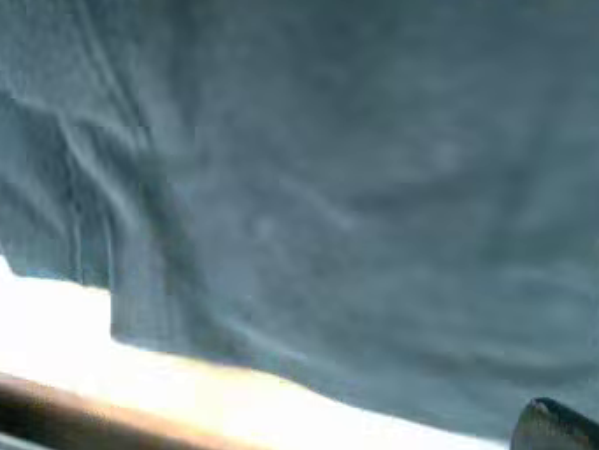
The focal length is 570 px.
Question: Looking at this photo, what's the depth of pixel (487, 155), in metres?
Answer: Its depth is about 0.185 m.

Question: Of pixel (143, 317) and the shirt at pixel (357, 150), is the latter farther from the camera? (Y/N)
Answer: N

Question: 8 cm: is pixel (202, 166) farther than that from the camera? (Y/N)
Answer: Y

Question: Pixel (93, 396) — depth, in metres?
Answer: Around 0.278 m.

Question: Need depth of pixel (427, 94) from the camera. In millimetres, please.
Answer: About 178 mm from the camera.

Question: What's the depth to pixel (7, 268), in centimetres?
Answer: It's about 24.4 cm away.

